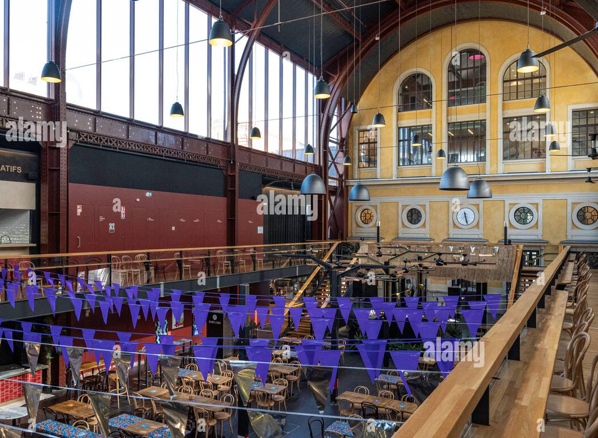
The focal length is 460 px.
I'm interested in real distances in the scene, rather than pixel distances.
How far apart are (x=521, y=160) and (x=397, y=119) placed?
6303mm

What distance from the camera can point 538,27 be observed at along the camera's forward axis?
69.4 feet

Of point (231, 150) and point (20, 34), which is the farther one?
point (231, 150)

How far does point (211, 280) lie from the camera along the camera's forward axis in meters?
12.4

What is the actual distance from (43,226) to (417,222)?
17.6 metres

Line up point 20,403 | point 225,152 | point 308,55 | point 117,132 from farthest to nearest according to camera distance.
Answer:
point 308,55 > point 225,152 > point 117,132 > point 20,403

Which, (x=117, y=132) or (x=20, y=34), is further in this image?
(x=117, y=132)

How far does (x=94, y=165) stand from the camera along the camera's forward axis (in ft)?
40.4

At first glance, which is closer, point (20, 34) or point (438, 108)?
point (20, 34)

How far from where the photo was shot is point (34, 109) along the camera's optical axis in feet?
35.2

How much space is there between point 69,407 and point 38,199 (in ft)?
16.9

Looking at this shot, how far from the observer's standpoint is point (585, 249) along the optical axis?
20.0m

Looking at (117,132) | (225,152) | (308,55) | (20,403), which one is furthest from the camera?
(308,55)

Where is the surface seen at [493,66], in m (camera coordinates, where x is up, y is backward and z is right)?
(7.17, -22.28, 9.10)

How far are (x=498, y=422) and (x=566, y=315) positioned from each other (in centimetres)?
603

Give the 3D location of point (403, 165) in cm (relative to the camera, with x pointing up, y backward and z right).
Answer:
(274, -2416, 538)

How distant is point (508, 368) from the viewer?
10.5 feet

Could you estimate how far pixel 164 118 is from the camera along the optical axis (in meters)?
14.4

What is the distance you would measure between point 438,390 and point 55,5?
41.7 ft

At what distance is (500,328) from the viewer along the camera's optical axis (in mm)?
2560

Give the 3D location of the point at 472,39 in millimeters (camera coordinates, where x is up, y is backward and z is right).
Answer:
(8546, -22644, 8274)

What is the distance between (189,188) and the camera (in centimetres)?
1541

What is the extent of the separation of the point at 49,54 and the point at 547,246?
63.6 feet
